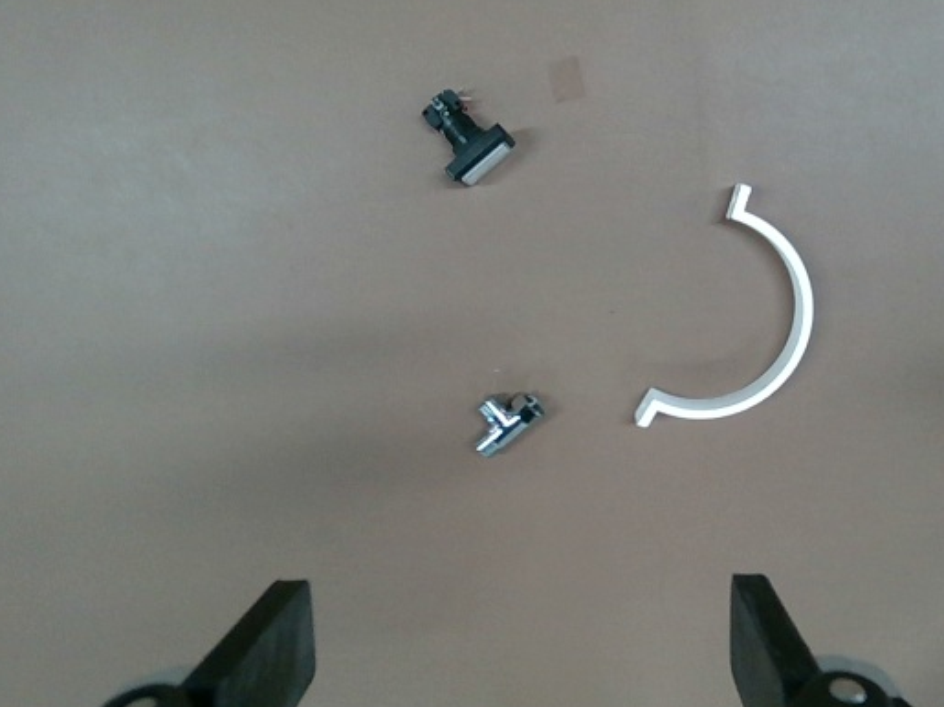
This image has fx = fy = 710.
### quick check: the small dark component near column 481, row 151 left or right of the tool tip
Left

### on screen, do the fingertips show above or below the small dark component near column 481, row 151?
Below

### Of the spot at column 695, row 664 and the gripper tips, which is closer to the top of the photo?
The gripper tips

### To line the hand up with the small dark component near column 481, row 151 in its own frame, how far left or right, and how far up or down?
Left: 5.3 cm; up: 15.5 cm

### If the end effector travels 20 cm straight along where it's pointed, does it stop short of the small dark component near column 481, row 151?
Yes

